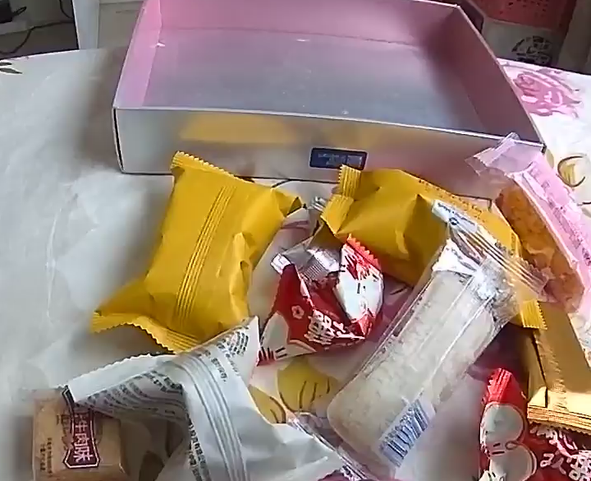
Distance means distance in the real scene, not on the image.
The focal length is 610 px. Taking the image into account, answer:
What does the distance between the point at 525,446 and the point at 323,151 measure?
19.1 cm

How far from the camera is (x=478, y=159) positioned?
0.32m

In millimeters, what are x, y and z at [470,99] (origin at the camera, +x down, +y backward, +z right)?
(-109, -448, 137)

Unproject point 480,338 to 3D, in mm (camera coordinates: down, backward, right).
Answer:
(40, -262, 84)

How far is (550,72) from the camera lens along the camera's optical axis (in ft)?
1.75

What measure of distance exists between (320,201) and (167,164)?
3.58 inches

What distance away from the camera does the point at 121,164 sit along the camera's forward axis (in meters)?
0.35

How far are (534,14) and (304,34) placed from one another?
2.375 ft

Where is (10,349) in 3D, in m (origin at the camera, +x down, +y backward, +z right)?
(0.049, -0.257, -0.131)

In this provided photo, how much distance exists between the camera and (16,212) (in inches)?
12.59

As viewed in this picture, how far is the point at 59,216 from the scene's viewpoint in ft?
1.05

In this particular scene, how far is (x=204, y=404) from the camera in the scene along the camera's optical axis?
0.647ft

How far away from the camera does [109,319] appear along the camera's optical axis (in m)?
0.25

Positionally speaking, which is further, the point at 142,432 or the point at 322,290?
the point at 322,290

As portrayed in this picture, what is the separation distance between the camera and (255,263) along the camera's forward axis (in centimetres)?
29.7

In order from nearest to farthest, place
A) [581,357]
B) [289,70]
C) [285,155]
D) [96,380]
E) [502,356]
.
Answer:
[96,380]
[581,357]
[502,356]
[285,155]
[289,70]

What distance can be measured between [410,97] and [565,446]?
29.0 cm

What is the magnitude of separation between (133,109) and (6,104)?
0.14 m

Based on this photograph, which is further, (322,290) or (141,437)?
(322,290)

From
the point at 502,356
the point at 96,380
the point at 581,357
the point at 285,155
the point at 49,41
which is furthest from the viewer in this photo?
the point at 49,41

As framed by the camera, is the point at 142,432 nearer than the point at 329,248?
Yes

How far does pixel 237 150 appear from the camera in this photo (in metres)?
0.34

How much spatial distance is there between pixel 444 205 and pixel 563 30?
3.135ft
